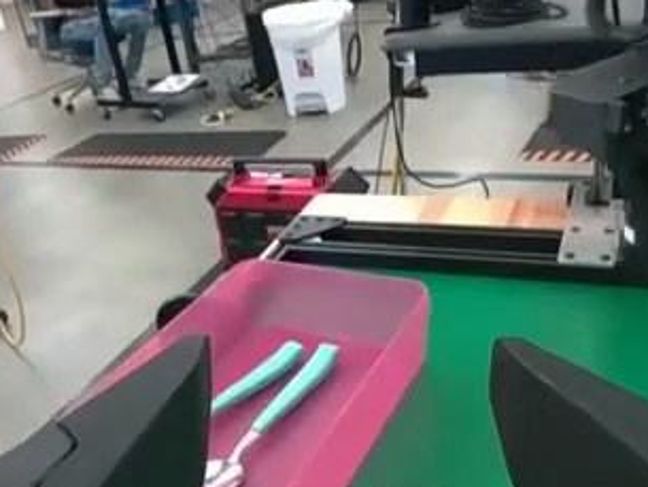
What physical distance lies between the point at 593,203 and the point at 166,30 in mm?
4353

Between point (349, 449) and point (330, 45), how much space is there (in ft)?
11.53

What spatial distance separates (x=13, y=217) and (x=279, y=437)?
320.2 cm

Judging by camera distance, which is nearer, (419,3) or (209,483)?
(209,483)

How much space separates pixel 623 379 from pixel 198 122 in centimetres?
396.1

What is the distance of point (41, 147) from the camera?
4.31 metres

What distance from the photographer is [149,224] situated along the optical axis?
3.06 m

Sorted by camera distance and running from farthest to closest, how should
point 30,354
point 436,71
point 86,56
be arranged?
1. point 86,56
2. point 30,354
3. point 436,71

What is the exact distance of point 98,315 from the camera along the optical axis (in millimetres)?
2431

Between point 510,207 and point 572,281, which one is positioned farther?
point 510,207

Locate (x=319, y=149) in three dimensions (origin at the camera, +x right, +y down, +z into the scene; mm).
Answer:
(-26, -479, 3545)

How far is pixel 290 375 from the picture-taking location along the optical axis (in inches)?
22.80

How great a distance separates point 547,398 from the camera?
0.291 feet

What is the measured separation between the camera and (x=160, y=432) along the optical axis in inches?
2.98

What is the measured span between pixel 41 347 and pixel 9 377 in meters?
0.16

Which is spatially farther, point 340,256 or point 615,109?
point 340,256

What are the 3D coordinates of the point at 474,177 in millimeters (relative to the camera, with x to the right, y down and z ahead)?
(641, -281, 2979)

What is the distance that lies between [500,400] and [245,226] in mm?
2160

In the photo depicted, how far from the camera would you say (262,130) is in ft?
12.82

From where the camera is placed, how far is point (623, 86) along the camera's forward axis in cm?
33.4

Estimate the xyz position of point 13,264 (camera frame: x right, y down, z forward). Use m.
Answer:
(-1.328, 0.091, 2.878)

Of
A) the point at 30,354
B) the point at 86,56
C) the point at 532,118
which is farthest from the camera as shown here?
the point at 86,56

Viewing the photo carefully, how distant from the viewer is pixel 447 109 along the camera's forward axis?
381.1 centimetres
